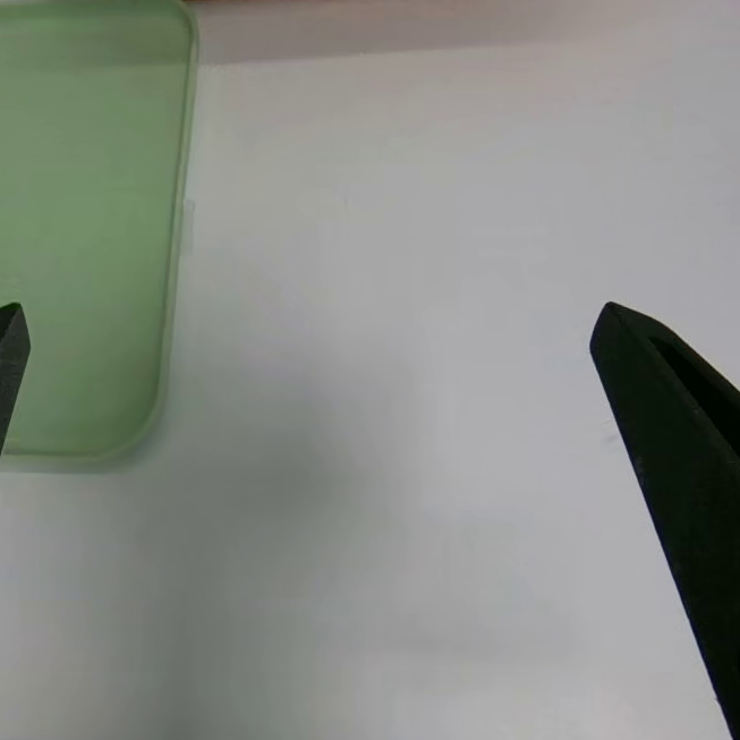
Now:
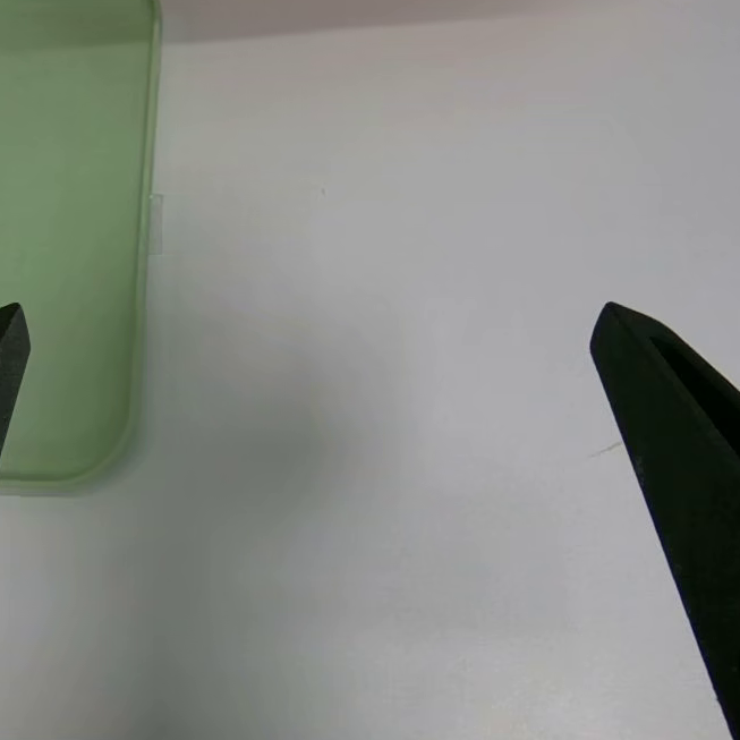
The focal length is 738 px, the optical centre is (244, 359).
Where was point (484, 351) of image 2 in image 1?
[491, 352]
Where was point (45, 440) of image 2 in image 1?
[75, 423]
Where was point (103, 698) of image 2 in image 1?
[118, 667]
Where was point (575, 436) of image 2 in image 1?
[576, 434]
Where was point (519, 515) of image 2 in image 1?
[521, 506]
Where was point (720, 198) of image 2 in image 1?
[720, 216]
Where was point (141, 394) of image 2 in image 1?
[166, 384]
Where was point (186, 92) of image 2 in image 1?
[219, 109]
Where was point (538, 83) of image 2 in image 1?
[550, 106]
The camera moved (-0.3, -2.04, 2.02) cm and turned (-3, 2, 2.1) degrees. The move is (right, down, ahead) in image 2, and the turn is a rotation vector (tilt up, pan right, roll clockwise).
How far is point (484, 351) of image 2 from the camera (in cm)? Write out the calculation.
Match in image 1: (491, 352)
Lens distortion: small
Without the rotation = (491, 352) rotated by (3, -2, -2.1) degrees = (462, 305)
Parallax in y = 305 - 351 = -46 px
Pixels from centre = 305 - 359 = -54 px
Depth = (focal length * move down - pixels from centre * move ahead) / parallax = (738 * (-2.04) - (-54) * 2.02) / (-46) = (-1505.52 - (-109.08)) / (-46) = -1396.44 / (-46) = 30.4 cm
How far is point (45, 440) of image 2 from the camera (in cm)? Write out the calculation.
Match in image 1: (75, 423)
Lens distortion: small
Without the rotation = (75, 423) rotated by (3, -2, -2.1) degrees = (50, 391)
Parallax in y = 391 - 440 = -49 px
Pixels from centre = 391 - 359 = 32 px
Depth = (focal length * move down - pixels from centre * move ahead) / parallax = (738 * (-2.04) - 32 * 2.02) / (-49) = (-1505.52 - 64.64) / (-49) = -1570.16 / (-49) = 32.0 cm
